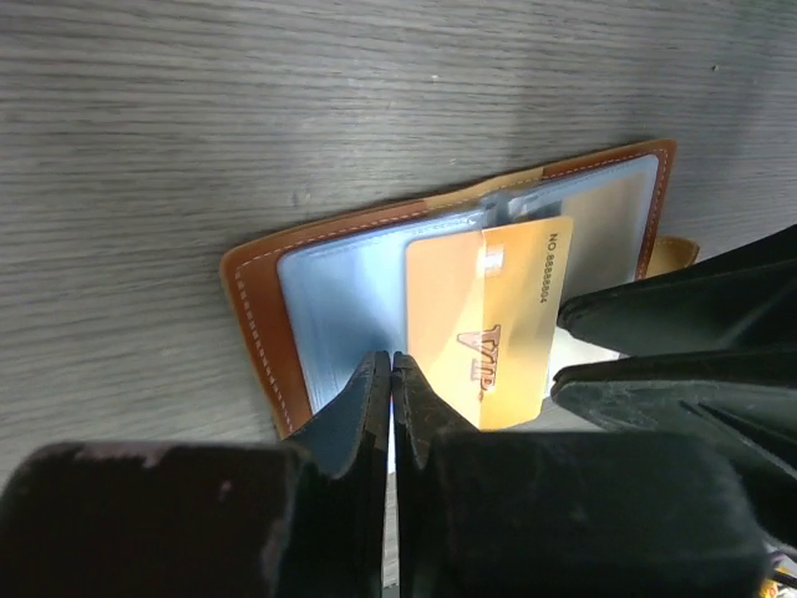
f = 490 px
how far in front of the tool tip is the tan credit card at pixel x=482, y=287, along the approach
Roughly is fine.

0.02 m in the pointing direction.

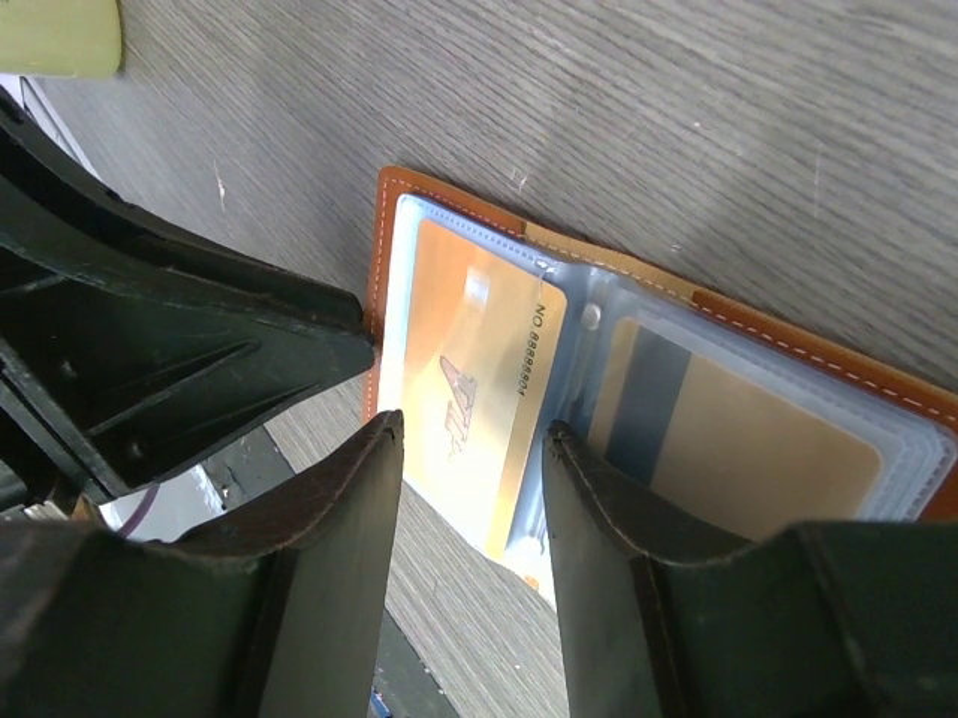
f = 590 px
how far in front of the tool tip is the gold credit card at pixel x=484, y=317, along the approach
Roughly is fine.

0.02 m in the pointing direction.

